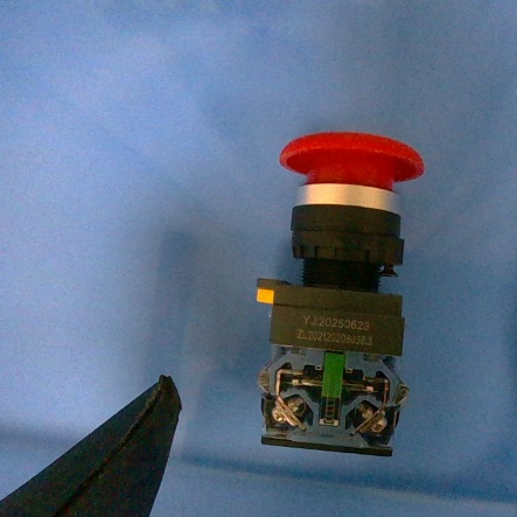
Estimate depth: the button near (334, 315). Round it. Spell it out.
Eleven centimetres.
